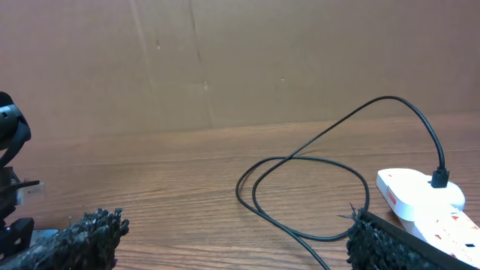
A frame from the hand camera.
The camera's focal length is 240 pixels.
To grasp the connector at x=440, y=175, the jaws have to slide right.
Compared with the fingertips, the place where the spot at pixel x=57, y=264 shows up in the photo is lower.
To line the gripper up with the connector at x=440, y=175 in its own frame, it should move 238 mm right and 92 mm down.
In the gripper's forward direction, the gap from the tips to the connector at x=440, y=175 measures 168 mm.
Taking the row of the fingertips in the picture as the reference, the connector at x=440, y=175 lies above it.
